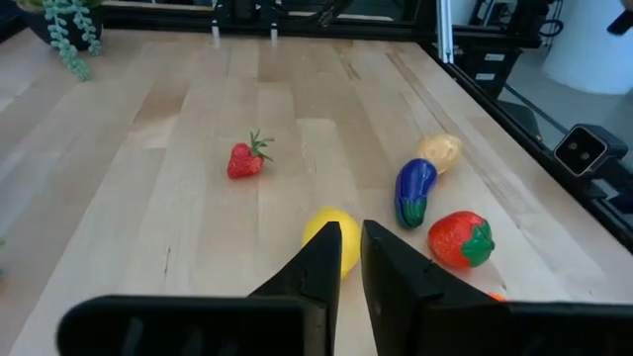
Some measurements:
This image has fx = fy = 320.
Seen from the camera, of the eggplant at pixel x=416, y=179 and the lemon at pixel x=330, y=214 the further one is the eggplant.
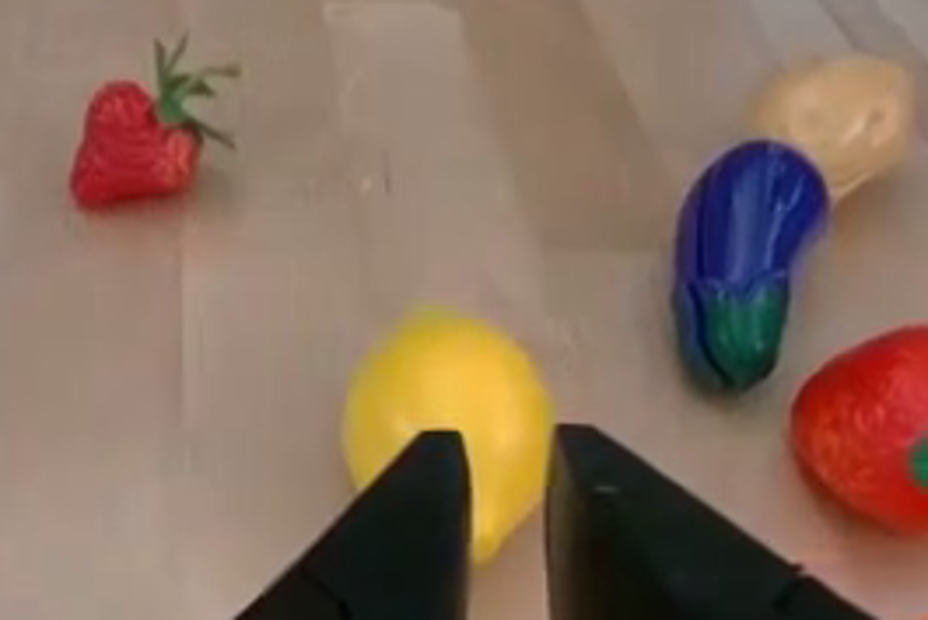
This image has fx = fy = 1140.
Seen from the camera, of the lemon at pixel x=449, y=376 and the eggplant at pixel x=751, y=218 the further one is the eggplant.
